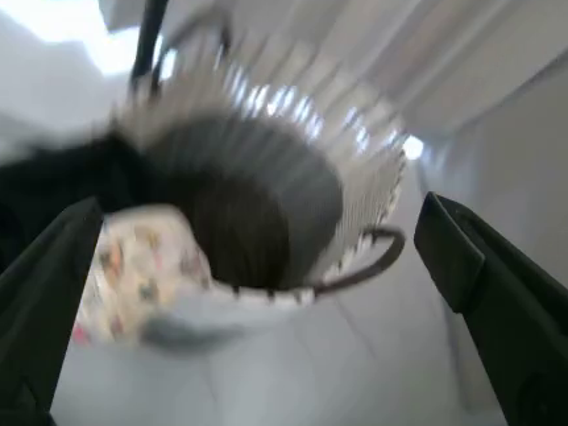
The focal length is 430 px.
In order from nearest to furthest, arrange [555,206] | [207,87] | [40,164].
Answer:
[40,164]
[207,87]
[555,206]

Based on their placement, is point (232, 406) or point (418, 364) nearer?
point (232, 406)

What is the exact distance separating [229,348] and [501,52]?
986 millimetres

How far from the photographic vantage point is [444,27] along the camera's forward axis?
42.15 inches

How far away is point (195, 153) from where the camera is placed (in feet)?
2.489

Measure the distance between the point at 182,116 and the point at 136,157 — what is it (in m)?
0.203

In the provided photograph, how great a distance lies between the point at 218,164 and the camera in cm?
81.0

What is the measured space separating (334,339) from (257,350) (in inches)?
7.54

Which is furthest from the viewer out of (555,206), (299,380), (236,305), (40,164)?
(555,206)

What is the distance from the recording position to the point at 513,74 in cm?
121.3

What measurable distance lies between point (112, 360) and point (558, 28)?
1244 millimetres

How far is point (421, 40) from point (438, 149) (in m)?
0.413

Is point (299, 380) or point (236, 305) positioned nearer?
point (236, 305)

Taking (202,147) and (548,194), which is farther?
(548,194)

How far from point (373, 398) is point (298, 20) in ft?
2.919

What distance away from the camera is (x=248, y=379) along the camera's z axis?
2.745ft

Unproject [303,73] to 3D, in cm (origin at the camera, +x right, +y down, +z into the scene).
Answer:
(2.8, -21.0, 65.0)

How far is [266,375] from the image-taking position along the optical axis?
2.818ft

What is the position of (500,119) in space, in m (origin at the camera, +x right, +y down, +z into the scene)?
(0.597, -0.261, 1.267)

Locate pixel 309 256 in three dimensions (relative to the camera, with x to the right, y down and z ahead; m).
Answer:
(0.040, 0.073, 0.719)

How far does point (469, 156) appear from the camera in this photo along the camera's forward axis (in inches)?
51.40

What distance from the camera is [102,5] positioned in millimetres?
1058

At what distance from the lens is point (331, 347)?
3.142 feet
